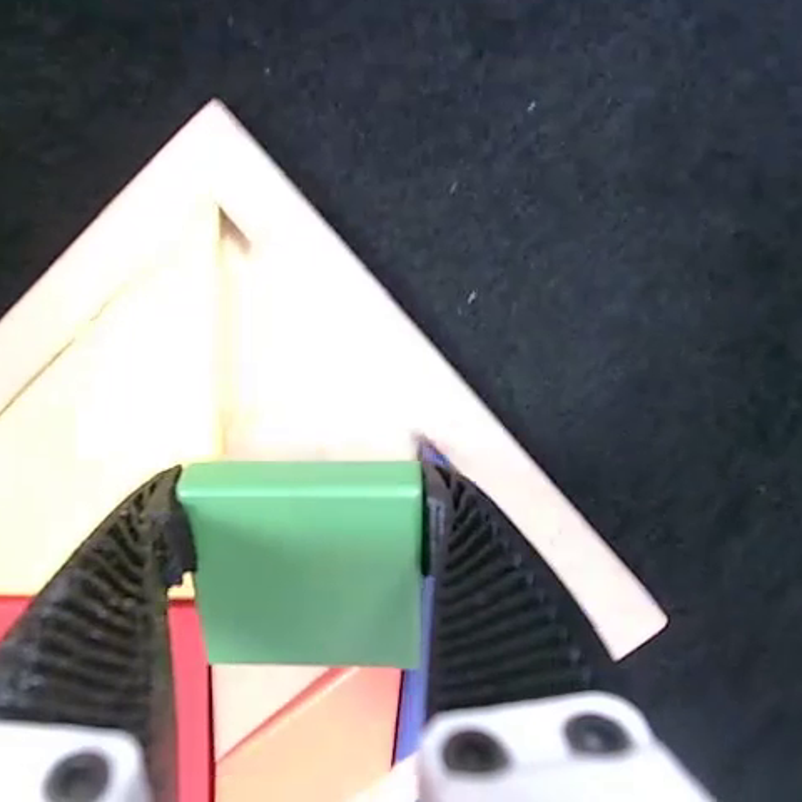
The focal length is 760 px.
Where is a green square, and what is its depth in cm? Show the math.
Pixel: (306, 577)
Edges: (197, 564), (418, 564)
Size in pixels = 418 - 197 = 221 px
Actual size ≈ 3.5 cm
Depth = focal length * actual size / size in pixels = 760 * 3.5 / 221 = 12.0 cm
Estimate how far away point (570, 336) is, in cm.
13.8
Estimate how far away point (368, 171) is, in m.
0.13
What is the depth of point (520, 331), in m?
0.14
